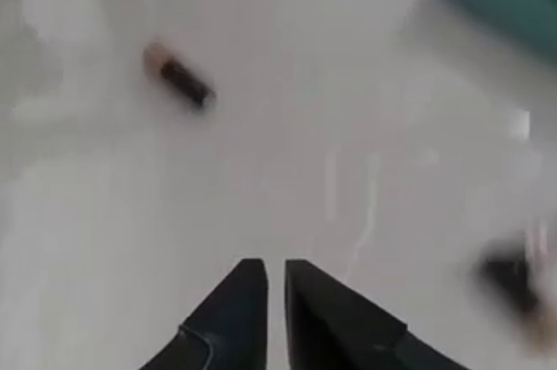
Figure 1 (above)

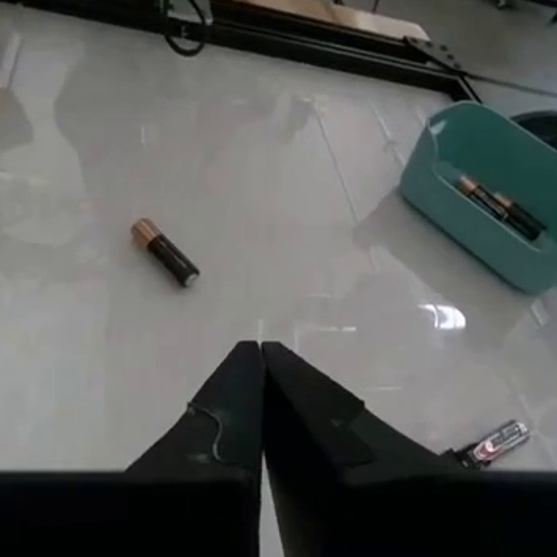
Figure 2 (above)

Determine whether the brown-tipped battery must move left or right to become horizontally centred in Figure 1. right
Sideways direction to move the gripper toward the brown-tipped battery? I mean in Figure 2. left
